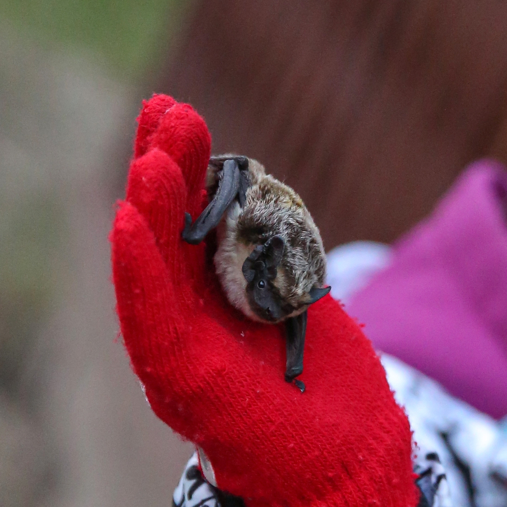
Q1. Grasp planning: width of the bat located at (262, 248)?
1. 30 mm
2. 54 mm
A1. 1. 30 mm

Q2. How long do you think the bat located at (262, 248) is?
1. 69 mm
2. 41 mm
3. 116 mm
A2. 1. 69 mm

